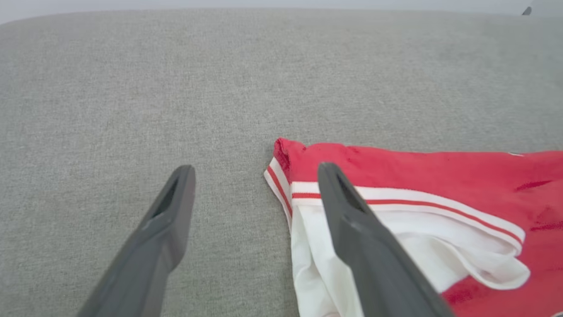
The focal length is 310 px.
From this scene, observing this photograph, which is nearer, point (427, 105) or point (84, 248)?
point (84, 248)

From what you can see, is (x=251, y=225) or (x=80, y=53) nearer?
(x=251, y=225)

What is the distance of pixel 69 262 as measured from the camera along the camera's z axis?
204 millimetres

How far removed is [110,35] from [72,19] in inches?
2.77

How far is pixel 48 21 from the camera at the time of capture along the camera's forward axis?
33.7 centimetres

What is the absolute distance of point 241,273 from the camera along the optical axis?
216 mm

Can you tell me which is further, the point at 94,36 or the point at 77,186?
the point at 94,36

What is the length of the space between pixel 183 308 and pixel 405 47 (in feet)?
1.140

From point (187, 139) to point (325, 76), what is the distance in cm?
15.5

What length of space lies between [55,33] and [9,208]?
21.8cm

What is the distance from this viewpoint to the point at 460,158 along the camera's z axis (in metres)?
0.264

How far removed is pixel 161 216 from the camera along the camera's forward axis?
0.080 meters

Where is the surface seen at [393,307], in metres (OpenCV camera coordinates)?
(0.022, 0.030, 0.066)

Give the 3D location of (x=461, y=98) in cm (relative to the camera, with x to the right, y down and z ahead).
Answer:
(18.4, -6.3, 32.6)

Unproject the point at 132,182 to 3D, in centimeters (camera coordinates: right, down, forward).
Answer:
(-11.7, 1.9, 23.6)

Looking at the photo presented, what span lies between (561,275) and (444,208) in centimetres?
11.4

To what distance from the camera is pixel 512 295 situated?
0.229 m

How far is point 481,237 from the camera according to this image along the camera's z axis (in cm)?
21.1

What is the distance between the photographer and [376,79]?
326mm

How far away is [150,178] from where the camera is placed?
0.785ft

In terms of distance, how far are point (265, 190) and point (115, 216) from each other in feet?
0.368
